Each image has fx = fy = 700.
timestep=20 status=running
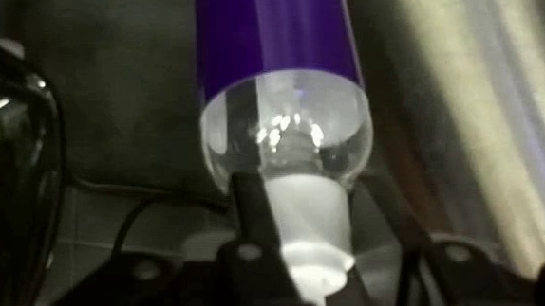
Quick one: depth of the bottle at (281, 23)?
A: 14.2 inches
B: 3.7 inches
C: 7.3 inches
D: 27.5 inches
C
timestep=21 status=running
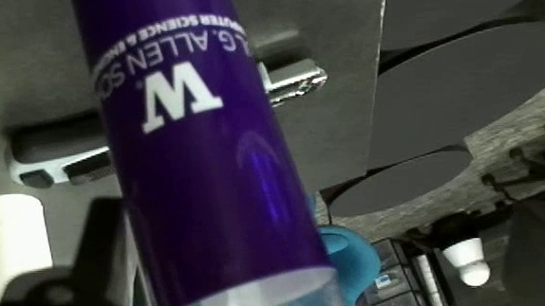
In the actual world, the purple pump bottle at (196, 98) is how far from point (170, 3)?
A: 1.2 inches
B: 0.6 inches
A
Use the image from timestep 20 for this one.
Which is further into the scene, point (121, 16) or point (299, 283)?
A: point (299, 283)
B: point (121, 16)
B
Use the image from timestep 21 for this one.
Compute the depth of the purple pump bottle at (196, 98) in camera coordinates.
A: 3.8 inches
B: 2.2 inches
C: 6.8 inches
C
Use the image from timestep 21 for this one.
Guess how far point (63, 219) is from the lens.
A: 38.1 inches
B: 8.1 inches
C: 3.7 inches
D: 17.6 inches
D
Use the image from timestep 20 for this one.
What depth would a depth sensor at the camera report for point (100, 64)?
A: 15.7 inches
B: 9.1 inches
A
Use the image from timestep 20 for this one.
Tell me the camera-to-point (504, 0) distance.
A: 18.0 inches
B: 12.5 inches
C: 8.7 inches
B
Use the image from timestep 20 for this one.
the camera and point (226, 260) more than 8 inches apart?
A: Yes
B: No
B
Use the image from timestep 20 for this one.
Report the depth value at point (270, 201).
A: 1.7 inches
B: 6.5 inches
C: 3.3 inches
B
